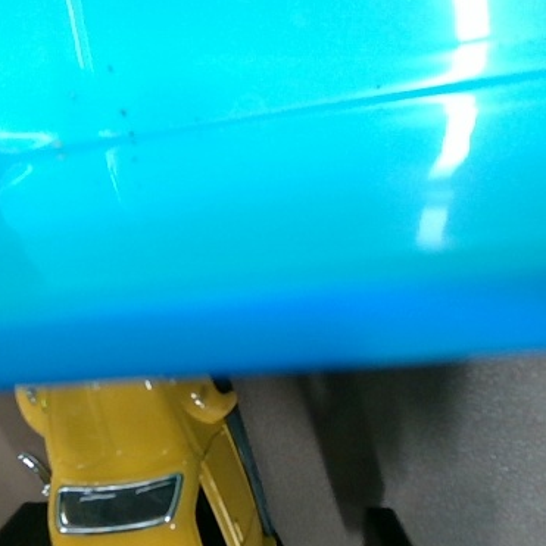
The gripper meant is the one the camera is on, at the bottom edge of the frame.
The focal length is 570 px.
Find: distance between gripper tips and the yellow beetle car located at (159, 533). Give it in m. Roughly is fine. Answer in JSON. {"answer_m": 0.05}
